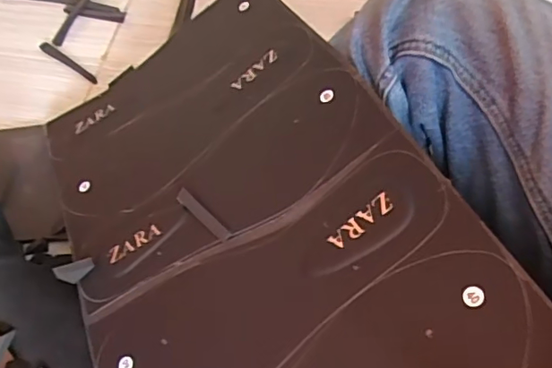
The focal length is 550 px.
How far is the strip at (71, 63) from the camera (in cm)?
63.1
